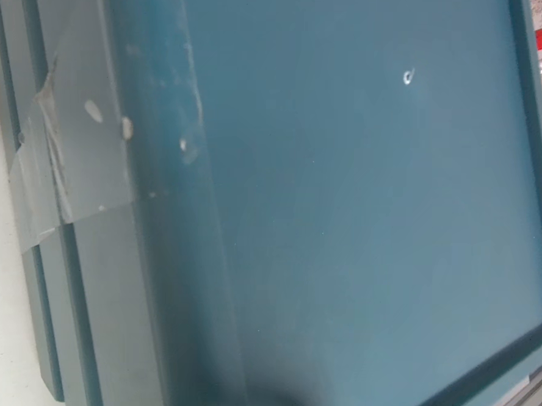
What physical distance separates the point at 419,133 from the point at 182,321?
0.336 ft

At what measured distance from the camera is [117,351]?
0.316 ft

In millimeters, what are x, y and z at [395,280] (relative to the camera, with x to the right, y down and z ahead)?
(37, 22, 127)

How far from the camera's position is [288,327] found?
9.8cm

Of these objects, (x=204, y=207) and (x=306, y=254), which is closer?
(x=204, y=207)

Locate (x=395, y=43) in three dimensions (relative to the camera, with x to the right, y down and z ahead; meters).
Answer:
(0.039, -0.048, 0.142)

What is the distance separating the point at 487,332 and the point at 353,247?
75 mm

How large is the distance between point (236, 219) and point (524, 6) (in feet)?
0.583

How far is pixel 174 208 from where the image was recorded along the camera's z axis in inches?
3.17

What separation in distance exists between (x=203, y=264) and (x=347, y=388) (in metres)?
0.055

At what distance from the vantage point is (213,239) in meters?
0.084

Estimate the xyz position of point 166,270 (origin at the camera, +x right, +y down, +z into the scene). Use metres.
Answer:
(-0.021, 0.013, 0.080)

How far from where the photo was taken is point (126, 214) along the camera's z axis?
0.273 feet

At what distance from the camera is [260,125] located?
101 millimetres

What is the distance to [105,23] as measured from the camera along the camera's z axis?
81 mm

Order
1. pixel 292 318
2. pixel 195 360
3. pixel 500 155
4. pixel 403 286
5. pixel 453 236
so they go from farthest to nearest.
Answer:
pixel 500 155 → pixel 453 236 → pixel 403 286 → pixel 292 318 → pixel 195 360

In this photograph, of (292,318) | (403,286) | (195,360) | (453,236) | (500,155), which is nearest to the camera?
(195,360)

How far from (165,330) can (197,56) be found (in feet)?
0.184

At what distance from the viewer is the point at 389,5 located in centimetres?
14.2

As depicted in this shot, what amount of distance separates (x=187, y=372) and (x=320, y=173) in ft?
0.195

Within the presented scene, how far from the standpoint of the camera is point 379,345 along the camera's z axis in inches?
4.65

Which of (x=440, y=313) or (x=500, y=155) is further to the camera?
(x=500, y=155)

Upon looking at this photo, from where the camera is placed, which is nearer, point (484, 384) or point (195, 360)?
point (195, 360)
